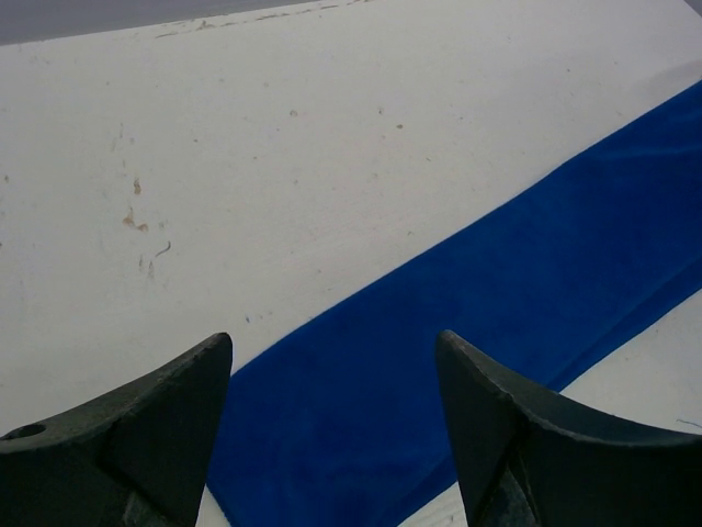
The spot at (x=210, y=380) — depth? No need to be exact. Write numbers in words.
Twelve centimetres.
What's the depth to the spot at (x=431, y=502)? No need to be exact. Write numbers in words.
Twenty-nine centimetres.
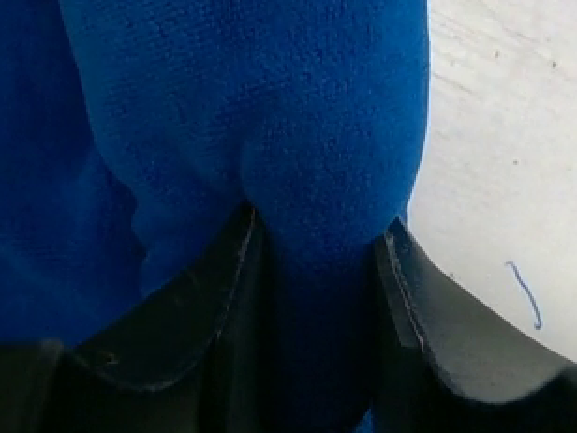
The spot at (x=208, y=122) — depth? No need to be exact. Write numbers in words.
Thirteen centimetres.
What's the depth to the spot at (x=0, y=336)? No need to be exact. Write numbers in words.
Seventeen centimetres.
